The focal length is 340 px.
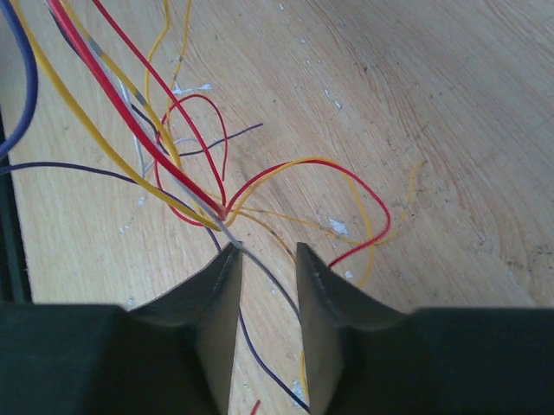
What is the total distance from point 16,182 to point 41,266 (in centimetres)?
9.9

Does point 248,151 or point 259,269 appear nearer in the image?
point 259,269

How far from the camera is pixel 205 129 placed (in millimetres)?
303

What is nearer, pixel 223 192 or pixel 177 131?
pixel 223 192

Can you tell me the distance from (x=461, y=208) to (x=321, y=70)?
0.165 m

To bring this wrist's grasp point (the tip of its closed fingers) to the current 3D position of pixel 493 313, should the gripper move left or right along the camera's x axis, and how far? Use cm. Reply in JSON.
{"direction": "right", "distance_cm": 2.7}

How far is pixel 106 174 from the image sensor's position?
0.308 metres

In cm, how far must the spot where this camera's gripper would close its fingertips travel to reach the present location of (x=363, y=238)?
11.4

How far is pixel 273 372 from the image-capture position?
224 mm

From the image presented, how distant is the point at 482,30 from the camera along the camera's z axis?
0.920ft

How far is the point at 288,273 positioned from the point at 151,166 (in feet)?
0.515

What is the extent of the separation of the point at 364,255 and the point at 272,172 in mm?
97

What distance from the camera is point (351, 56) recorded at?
0.298 meters

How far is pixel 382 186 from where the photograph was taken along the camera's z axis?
25.3 cm

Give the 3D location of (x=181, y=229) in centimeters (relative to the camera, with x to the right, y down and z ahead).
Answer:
(-7.9, 1.6, 27.4)

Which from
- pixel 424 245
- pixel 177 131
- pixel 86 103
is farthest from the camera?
pixel 86 103

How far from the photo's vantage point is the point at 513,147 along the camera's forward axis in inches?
9.56

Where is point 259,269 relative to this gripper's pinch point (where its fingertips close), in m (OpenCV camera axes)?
(-0.009, 0.026, 0.101)

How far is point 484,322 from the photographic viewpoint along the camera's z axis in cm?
3.2

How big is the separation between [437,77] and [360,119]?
72 mm

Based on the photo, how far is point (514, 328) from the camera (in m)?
0.032

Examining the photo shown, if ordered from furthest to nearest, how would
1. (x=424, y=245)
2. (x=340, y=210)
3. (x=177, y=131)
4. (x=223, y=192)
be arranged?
(x=177, y=131), (x=223, y=192), (x=340, y=210), (x=424, y=245)

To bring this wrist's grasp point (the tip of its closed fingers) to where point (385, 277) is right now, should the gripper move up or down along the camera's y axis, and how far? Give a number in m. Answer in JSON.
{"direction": "down", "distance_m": 0.028}

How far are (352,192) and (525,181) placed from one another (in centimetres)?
11.8

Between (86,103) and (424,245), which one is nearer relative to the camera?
(424,245)

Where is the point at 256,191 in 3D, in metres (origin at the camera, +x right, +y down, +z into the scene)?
(-0.018, -0.014, 0.272)

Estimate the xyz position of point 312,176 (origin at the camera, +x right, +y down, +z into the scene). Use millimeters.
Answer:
(26, -26, 267)
